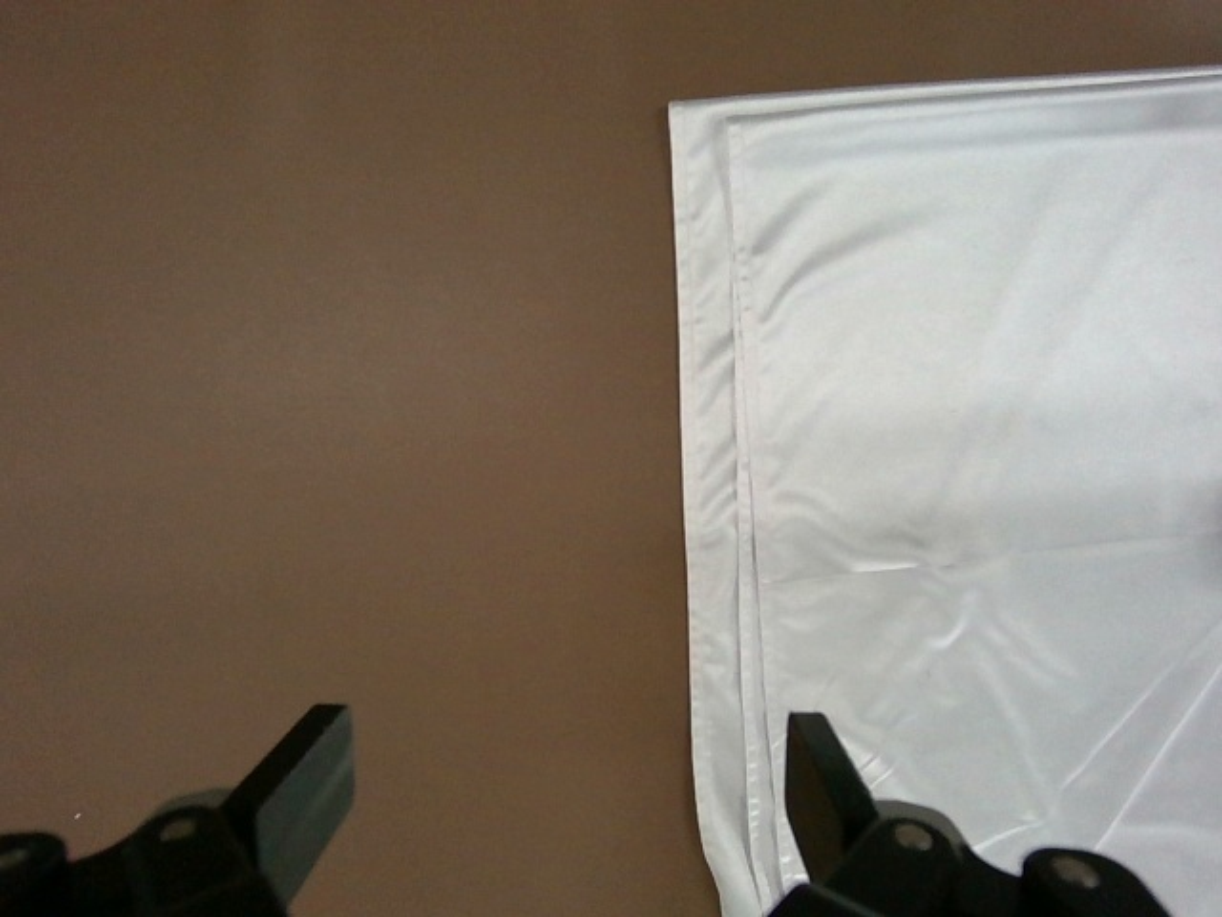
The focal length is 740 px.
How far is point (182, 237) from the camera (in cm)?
56.2
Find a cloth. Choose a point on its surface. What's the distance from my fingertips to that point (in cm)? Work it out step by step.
Where the fingertips would meet: pixel (570, 746), depth: about 16.4 cm
Cloth: pixel (951, 300), depth: about 56.3 cm
Forward = object depth - fingertip depth = 56.3 - 16.4 = 39.9 cm
Right of the fingertips: about 26.6 cm
Down from the fingertips: about -18.9 cm
Total distance = sqrt(forward^2 + right^2 + down^2) = sqrt(39.9^2 + 26.6^2 + (-18.9)^2) = 51.5 cm
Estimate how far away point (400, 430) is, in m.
0.58
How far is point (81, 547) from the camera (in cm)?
58.9
